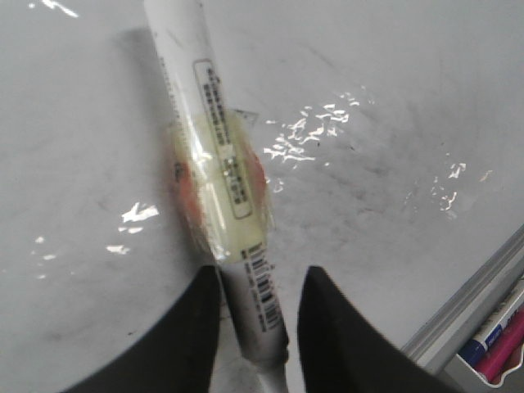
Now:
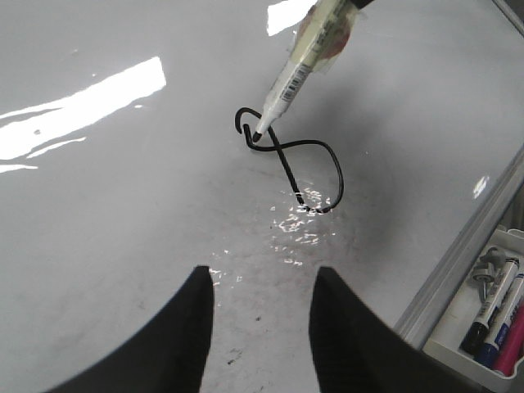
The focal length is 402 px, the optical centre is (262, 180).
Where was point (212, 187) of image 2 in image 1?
[252, 58]
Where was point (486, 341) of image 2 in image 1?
[477, 338]
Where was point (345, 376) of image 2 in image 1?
on the gripper
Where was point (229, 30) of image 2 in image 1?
out of view
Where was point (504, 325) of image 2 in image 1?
[499, 326]
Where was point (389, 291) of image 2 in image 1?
[433, 271]
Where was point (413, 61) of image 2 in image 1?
out of view
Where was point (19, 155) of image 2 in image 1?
out of view
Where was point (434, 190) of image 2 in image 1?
[511, 160]
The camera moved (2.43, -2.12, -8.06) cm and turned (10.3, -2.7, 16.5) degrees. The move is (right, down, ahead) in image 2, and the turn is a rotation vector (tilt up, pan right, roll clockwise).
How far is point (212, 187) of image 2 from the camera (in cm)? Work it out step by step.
Same point in image 1: (252, 58)
Lens distortion: small
Without the rotation = (252, 58) rotated by (-10.3, 2.7, -16.5) degrees = (248, 138)
Disparity in y = 138 - 187 = -49 px
Pixels from centre = 138 - 180 = -42 px
Depth = (focal length × move down - pixels from centre × move ahead) / disparity = (402 × (-2.12) - (-42) × (-8.06)) / (-49) = (-852.24 - 338.52) / (-49) = -1190.76 / (-49) = 24.3 cm
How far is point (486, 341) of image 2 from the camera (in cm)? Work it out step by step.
Same point in image 1: (477, 338)
Lens distortion: small
Without the rotation = (477, 338) rotated by (-10.3, 2.7, -16.5) degrees = (572, 353)
Disparity in x = 572 - 486 = 86 px
Pixels from centre = 572 - 262 = 310 px
Depth = (focal length × move right - pixels from centre × move ahead) / disparity = (402 × 2.43 - 310 × (-8.06)) / 86 = (976.86 - (-2498.6)) / 86 = 3475.46 / 86 = 40.4 cm
